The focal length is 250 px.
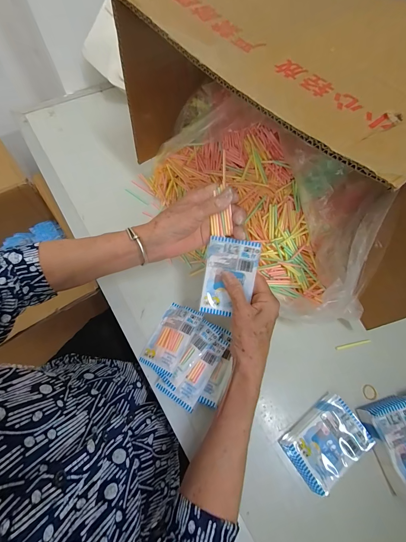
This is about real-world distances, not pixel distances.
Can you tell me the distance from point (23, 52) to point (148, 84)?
2.019ft

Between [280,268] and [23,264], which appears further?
[280,268]

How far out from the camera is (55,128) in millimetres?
583

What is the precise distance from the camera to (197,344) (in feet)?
1.246

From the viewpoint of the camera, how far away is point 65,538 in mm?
203

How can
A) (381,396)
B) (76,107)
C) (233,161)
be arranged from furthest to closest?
(76,107), (233,161), (381,396)

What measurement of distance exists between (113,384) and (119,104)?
63.5 cm

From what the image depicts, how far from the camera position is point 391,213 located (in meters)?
0.302

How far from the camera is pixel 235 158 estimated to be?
1.586 feet

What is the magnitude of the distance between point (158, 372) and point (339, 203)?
379mm

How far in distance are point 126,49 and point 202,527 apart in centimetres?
56.6

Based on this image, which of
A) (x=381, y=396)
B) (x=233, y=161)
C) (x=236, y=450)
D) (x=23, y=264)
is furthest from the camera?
(x=233, y=161)

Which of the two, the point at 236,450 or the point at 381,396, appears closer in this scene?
the point at 236,450

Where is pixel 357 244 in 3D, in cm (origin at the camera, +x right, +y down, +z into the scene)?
(20.4, -3.6, 33.1)

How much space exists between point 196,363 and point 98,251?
0.205 metres

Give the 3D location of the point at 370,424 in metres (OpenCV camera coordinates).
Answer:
(0.239, 0.219, 0.366)

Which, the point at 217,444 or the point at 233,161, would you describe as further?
the point at 233,161

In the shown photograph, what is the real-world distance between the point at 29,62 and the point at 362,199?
97.2 centimetres

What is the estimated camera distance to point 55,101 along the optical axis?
0.616 m

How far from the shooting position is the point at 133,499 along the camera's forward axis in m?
0.277

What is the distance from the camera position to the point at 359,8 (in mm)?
355

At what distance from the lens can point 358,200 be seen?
376mm

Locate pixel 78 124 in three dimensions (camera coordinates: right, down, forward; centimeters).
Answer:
(-29.6, -35.0, 60.1)
